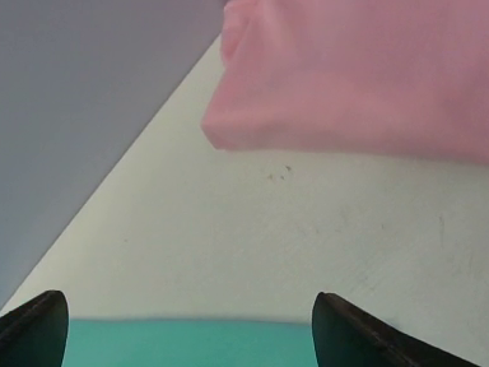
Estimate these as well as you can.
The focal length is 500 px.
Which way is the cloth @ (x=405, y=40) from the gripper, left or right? Right.
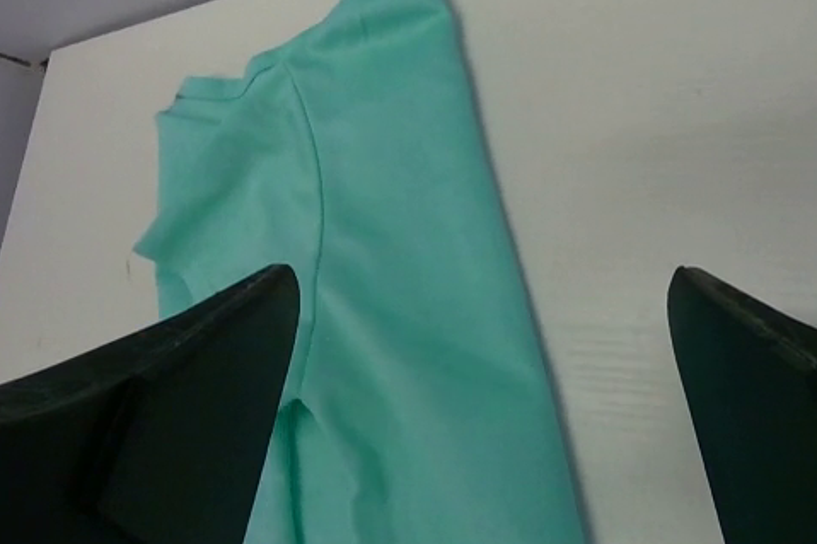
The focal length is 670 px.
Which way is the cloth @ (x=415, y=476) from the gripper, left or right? Left.
